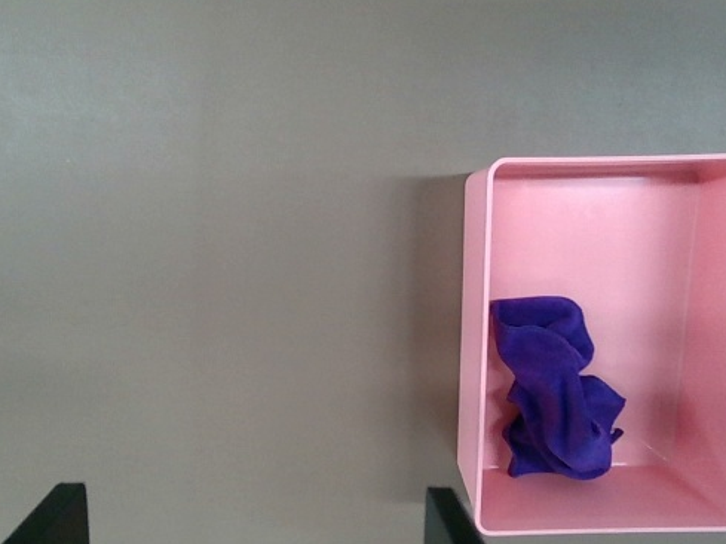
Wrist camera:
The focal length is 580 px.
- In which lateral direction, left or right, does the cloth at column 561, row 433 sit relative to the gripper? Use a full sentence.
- From the hand's current position, the cloth at column 561, row 433 is to the right.
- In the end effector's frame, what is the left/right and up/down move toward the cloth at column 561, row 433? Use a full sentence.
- Aligning the claw with the cloth at column 561, row 433 in the end effector's frame takes 9.8 inches to the right and 4.3 inches down.
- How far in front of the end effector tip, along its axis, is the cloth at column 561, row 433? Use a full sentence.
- Projected onto the approach axis, the distance from the fingertips to the cloth at column 561, row 433 comes to 13.3 inches.
